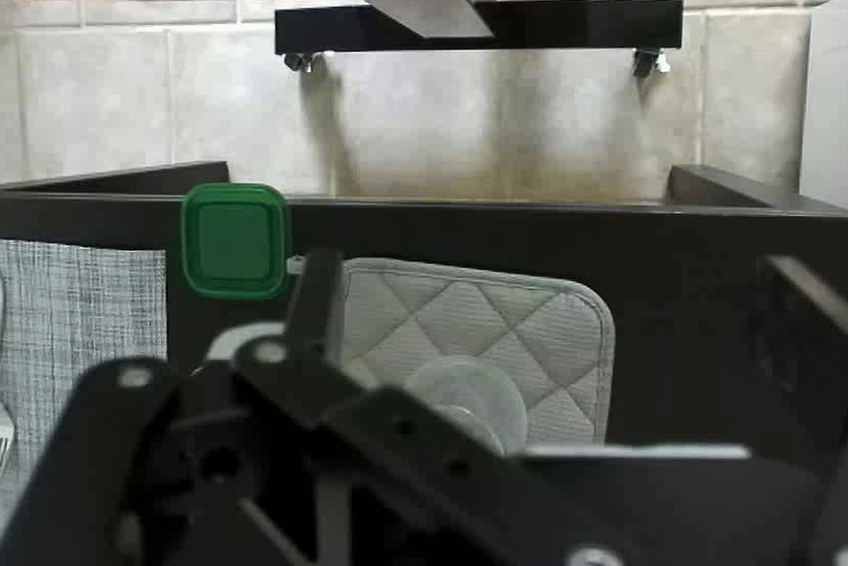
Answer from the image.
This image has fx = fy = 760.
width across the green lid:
88 millimetres
